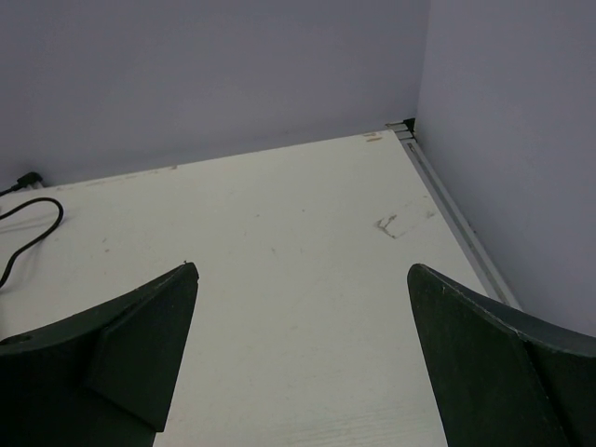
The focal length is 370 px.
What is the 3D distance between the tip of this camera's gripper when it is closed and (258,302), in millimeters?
354

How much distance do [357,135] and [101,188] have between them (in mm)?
521

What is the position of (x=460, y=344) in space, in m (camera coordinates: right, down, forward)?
(0.043, 0.032, 0.101)

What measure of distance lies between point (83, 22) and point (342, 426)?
68.1 cm

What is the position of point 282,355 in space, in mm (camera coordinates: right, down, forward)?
(-27, 149, 433)

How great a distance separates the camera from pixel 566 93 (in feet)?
1.201

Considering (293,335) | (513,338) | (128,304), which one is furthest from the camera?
(293,335)

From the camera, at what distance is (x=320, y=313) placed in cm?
46.7

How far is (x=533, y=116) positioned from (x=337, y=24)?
0.366 metres

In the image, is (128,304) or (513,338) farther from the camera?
(128,304)

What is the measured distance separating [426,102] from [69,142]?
69.4cm

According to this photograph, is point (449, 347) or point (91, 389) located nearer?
point (91, 389)

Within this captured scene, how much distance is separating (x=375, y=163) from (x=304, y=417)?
446mm

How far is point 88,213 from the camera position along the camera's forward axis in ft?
2.138

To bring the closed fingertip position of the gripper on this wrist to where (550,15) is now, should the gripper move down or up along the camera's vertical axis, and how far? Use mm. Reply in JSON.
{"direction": "up", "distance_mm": 238}

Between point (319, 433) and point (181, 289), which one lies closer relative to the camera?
point (181, 289)

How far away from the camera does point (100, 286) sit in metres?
0.532

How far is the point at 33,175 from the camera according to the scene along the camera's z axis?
0.728 m

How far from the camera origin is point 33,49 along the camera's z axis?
0.585 metres

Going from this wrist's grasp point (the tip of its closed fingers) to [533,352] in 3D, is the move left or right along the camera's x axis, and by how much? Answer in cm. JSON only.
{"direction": "right", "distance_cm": 4.5}

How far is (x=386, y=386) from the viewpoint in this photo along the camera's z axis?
39.7 centimetres

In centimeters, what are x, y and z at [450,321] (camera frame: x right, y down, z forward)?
(4.3, 2.7, 10.8)

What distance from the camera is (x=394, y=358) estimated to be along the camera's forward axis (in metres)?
0.418

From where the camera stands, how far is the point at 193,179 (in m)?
0.690

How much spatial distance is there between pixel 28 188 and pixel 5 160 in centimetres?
6.4

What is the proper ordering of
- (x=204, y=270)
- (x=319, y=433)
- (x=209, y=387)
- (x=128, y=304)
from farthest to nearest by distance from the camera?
(x=204, y=270) > (x=209, y=387) > (x=319, y=433) > (x=128, y=304)

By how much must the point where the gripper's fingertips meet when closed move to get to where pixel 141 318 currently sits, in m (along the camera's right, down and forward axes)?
(-0.044, 0.006, -0.049)
